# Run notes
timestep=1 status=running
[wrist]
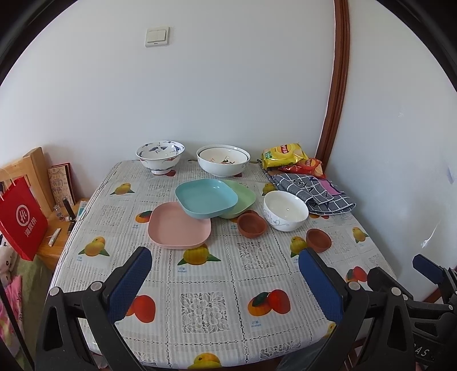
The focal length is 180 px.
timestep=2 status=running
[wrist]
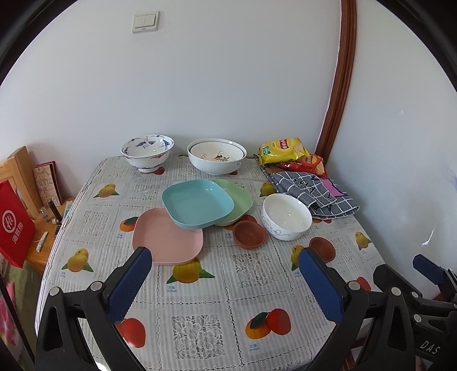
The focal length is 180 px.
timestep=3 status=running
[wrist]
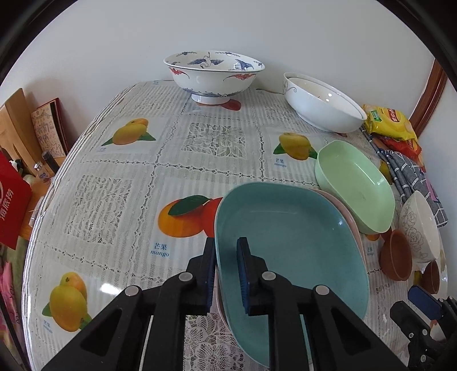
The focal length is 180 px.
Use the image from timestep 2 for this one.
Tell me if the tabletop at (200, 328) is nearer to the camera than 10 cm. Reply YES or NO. NO
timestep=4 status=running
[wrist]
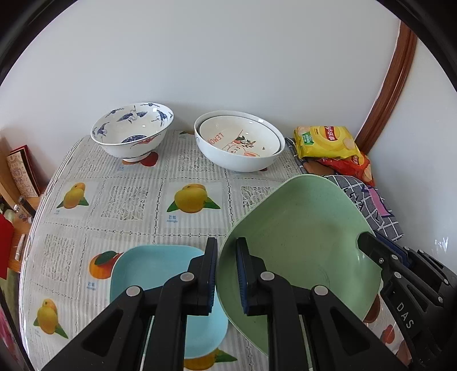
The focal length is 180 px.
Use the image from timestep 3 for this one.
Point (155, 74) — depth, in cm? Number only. 32.9
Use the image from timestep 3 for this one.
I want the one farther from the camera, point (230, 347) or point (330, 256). point (330, 256)
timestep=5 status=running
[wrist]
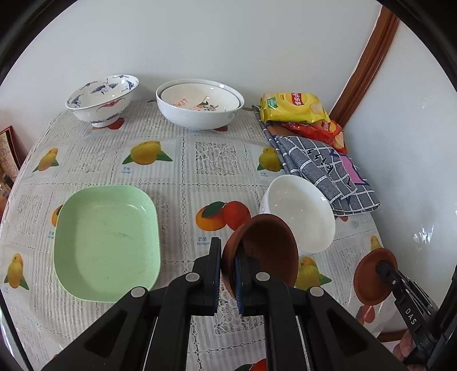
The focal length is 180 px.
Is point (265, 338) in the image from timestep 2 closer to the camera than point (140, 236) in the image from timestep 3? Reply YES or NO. NO
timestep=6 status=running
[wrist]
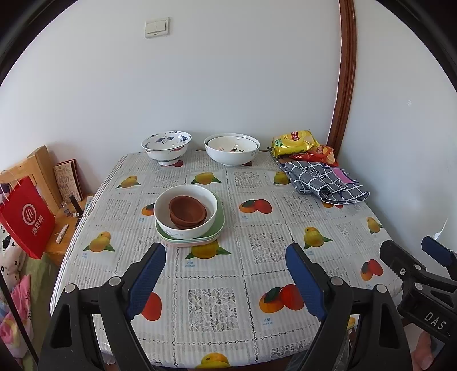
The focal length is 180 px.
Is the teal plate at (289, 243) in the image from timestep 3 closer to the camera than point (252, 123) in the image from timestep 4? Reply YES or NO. YES
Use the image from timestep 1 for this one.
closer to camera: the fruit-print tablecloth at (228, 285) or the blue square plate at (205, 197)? fruit-print tablecloth
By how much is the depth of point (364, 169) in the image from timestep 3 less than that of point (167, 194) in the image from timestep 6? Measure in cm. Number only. 12.4
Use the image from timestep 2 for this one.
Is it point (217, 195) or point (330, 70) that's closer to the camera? point (217, 195)
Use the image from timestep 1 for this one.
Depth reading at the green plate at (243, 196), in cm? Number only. 51.1
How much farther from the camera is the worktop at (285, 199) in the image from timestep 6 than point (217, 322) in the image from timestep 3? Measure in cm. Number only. 35.1
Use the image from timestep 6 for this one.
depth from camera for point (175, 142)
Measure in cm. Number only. 63.8
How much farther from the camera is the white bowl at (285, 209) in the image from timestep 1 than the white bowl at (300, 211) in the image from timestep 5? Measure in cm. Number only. 20.0
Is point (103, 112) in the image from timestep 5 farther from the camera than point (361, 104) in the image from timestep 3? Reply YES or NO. NO
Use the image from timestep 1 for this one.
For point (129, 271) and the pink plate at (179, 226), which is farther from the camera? pink plate at (179, 226)
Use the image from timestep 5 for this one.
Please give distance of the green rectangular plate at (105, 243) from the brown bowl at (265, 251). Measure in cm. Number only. 19.1
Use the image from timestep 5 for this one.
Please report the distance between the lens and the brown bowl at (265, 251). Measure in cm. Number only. 13.2
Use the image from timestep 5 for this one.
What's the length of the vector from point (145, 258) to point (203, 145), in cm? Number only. 22.6
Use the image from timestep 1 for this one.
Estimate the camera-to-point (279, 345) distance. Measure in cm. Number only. 20.8
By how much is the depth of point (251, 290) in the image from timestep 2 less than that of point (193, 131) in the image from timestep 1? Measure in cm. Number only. 38.6
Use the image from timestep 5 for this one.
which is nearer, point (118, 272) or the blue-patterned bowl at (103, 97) point (118, 272)
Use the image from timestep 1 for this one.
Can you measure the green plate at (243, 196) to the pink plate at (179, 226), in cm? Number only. 20.7
